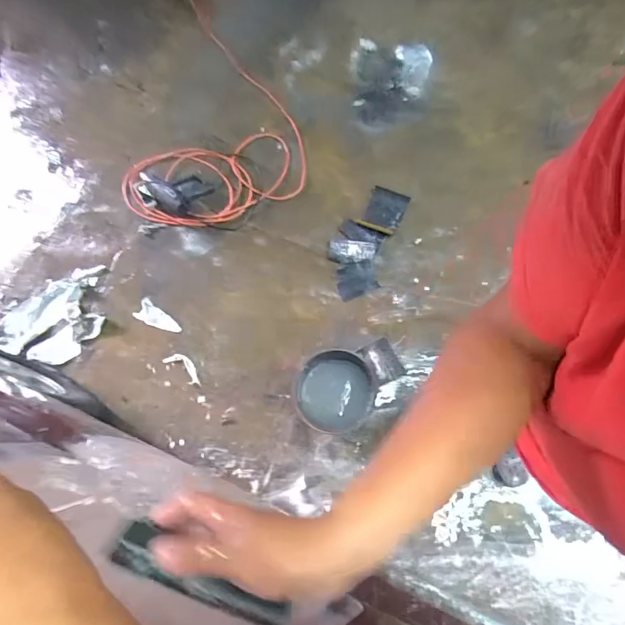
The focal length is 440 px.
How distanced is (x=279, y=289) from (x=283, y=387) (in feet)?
1.152

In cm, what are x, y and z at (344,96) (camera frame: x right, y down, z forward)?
(13.2, -88.2, 182.1)

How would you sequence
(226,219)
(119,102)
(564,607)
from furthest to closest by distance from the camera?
(119,102) → (226,219) → (564,607)

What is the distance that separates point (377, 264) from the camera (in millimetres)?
1571

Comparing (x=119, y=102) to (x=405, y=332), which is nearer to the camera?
(x=405, y=332)

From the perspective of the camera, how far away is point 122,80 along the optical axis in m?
1.890

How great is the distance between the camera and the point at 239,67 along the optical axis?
1892 millimetres

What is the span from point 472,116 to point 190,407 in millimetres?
1694

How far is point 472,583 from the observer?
1245 millimetres

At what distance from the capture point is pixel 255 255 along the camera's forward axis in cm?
160.6

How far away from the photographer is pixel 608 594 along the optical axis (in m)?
1.214

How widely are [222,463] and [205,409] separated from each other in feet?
0.587

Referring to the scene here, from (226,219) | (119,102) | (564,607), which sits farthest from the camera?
(119,102)

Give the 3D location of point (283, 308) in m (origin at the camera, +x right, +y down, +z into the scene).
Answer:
(-0.101, -0.014, 1.548)

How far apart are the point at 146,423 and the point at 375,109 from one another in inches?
57.56

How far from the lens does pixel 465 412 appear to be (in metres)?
0.336

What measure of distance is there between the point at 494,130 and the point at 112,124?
1547 mm

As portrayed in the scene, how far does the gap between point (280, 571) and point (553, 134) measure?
6.349 ft

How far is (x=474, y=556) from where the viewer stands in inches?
49.96

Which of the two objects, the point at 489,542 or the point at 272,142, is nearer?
the point at 489,542

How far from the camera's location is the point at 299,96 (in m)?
1.708

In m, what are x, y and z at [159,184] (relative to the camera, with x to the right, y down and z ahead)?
(-0.553, -0.461, 1.635)

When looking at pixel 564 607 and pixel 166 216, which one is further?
pixel 166 216
